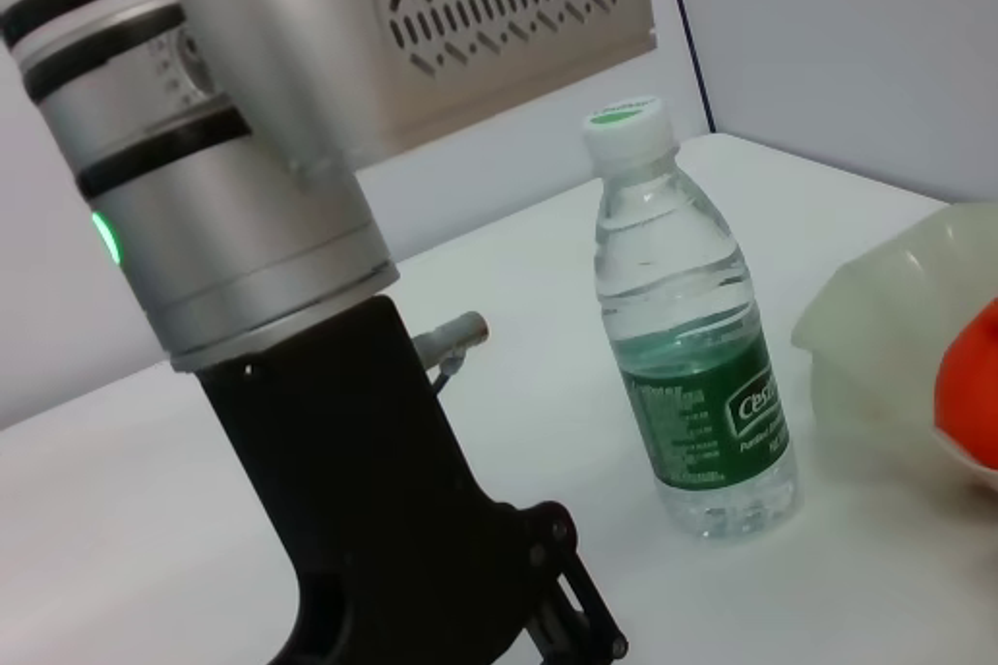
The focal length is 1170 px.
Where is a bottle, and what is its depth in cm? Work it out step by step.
Position in the image: (681, 316)
Endpoints: (629, 102), (733, 534)
Apparent span = √((733 - 629)² + (534 - 102)²) = 444 px
True span ≈ 17.7 cm
Depth = focal length · true span / apparent span = 1170 · 17.7 / 444 = 46.6 cm
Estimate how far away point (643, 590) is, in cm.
46.9
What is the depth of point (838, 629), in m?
0.42
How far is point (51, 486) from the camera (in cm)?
70.9
